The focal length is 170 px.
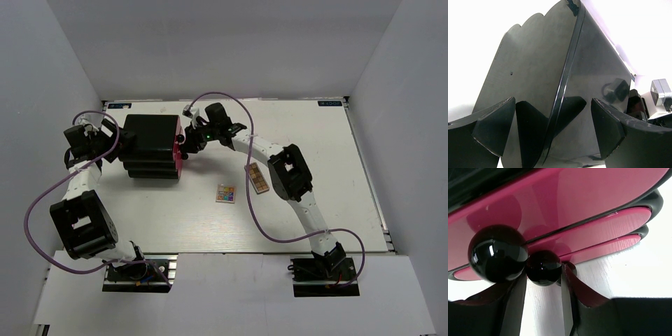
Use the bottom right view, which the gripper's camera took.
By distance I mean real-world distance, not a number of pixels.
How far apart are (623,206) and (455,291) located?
0.310 meters

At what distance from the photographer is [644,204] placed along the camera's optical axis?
105 millimetres

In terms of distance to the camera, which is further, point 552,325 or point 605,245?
point 552,325

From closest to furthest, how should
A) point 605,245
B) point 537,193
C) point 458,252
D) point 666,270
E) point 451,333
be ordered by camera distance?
point 451,333, point 537,193, point 458,252, point 605,245, point 666,270

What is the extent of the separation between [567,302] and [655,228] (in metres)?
0.167

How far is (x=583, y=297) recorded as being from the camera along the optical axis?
78mm

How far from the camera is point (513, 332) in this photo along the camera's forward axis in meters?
0.094

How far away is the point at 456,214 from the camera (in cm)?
6.7

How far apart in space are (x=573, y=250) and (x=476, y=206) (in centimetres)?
9.9

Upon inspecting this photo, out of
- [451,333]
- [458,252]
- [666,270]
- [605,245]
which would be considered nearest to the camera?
[451,333]

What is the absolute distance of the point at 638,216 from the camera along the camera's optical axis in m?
0.115

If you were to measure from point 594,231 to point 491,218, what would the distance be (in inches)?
2.86

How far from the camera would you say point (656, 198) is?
4.17 inches

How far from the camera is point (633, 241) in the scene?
17.5cm

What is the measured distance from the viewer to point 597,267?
0.219 m

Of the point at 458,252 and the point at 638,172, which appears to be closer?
the point at 638,172

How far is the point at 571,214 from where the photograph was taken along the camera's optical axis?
0.293ft

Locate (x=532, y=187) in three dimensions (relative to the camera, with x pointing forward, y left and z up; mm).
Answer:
(62, 10, 25)

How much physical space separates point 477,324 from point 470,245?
0.040 metres

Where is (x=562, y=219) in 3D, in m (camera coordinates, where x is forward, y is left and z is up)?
(0.092, -0.001, 0.018)

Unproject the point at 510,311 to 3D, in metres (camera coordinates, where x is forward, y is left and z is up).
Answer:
(0.086, 0.026, -0.031)

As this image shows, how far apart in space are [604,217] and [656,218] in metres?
0.140

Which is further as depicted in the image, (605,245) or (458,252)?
(605,245)
